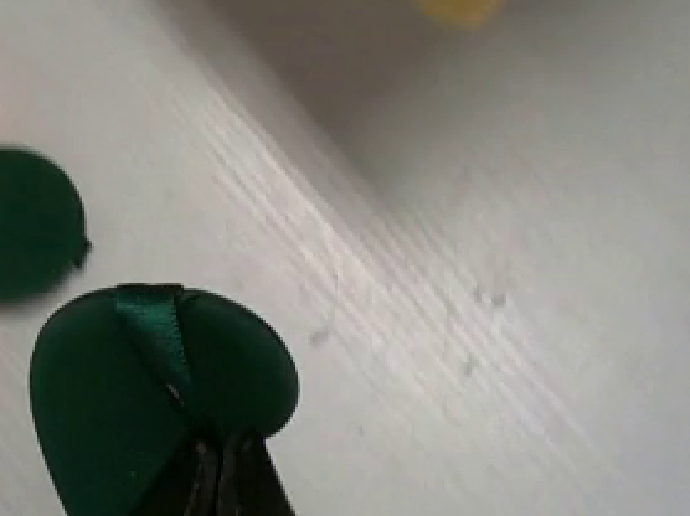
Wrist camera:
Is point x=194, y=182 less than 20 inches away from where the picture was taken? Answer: yes
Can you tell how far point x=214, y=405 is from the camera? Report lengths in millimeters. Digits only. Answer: 149
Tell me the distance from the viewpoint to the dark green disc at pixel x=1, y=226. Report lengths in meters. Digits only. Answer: 0.300
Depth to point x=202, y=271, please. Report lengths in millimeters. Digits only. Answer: 307
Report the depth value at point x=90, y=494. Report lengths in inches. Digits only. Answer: 6.3
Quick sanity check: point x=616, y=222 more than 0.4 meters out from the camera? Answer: no
